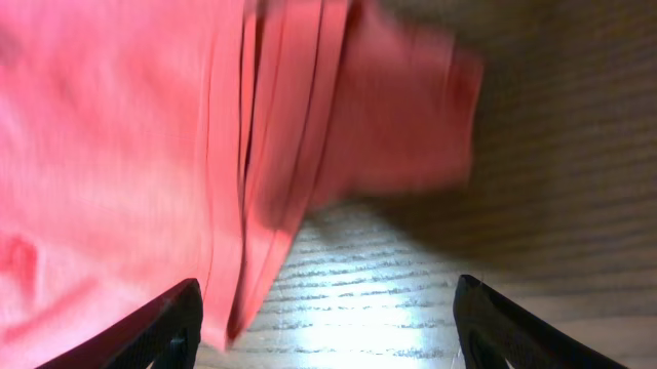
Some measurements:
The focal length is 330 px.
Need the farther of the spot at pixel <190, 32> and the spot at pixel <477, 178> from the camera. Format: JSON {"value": "spot at pixel <190, 32>"}
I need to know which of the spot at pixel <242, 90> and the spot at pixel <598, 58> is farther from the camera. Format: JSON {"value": "spot at pixel <242, 90>"}
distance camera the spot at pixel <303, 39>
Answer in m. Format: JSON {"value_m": 0.128}
